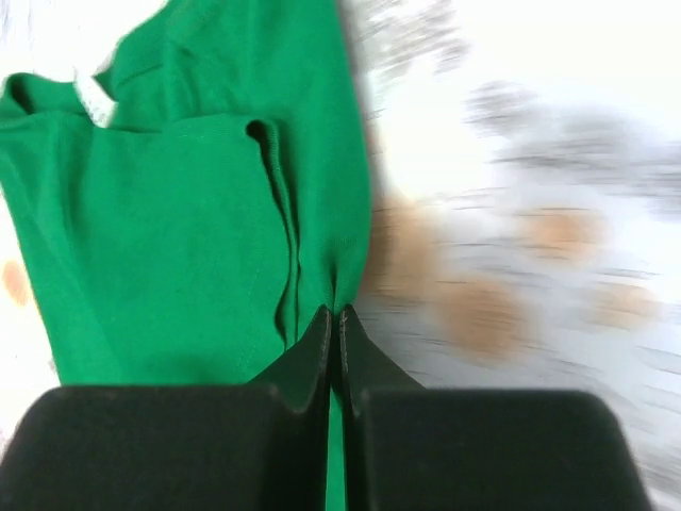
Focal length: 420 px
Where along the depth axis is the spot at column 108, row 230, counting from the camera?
22.2 centimeters
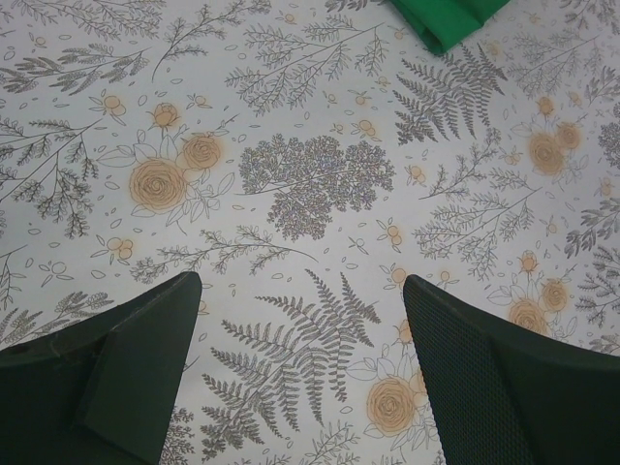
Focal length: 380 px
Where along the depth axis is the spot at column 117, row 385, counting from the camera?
8.6 centimeters
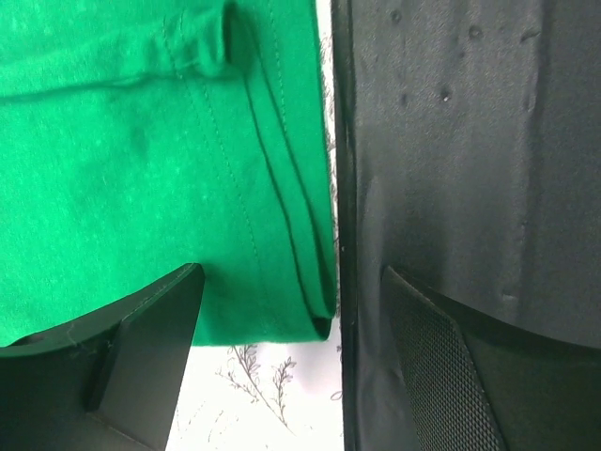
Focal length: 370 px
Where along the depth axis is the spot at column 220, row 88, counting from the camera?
13.6 centimeters
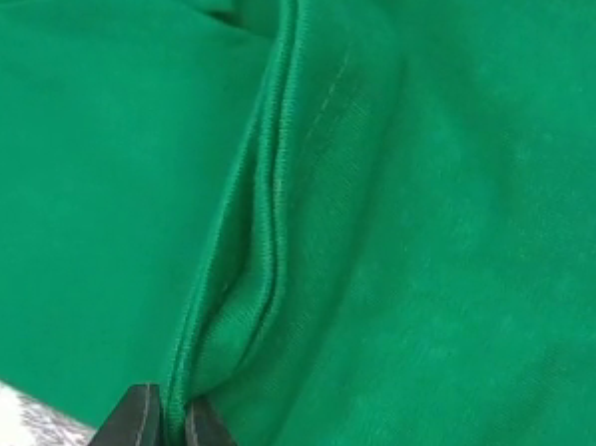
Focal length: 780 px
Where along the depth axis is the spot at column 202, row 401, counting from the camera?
13.5 centimeters
